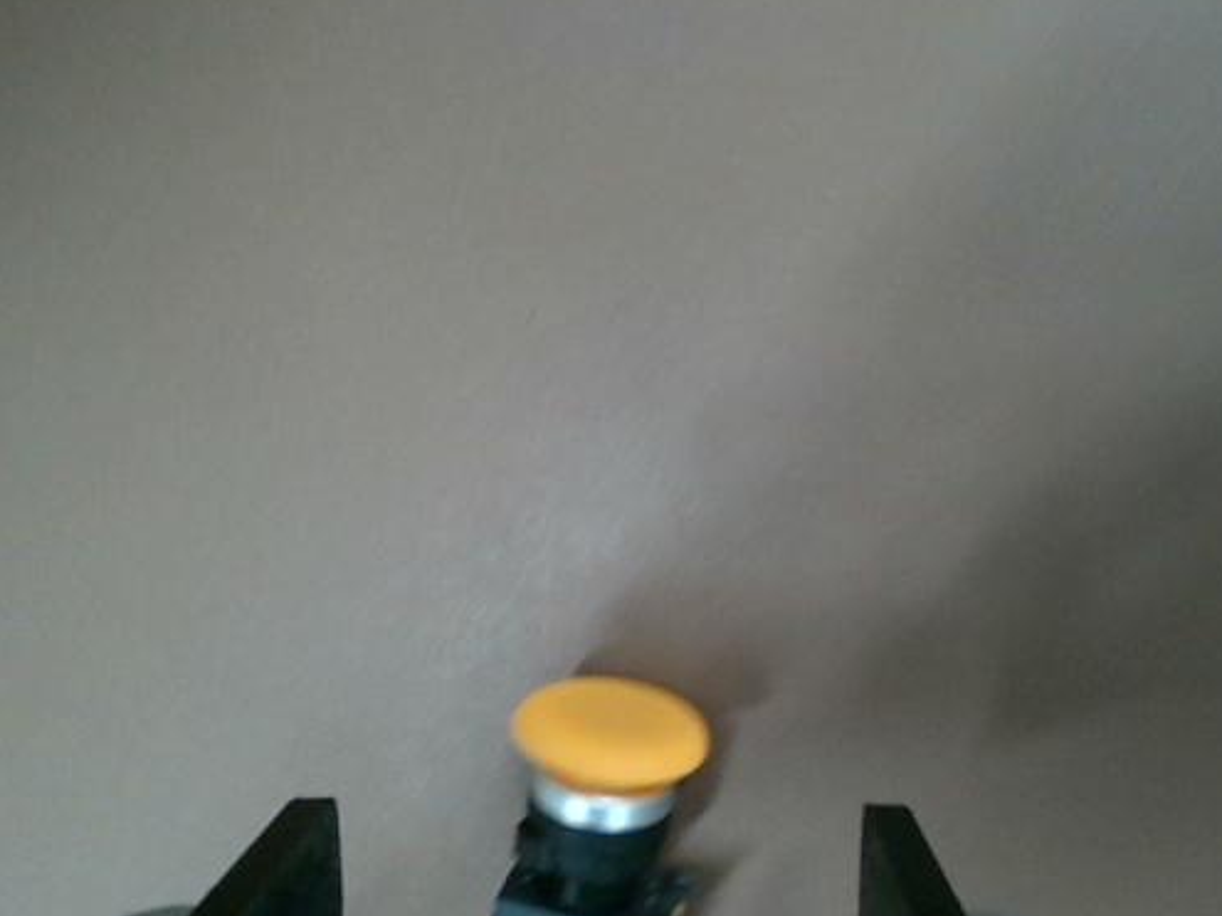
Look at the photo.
[INFO] the yellow button depth: 18cm
[INFO] the yellow button aperture needed: 4cm
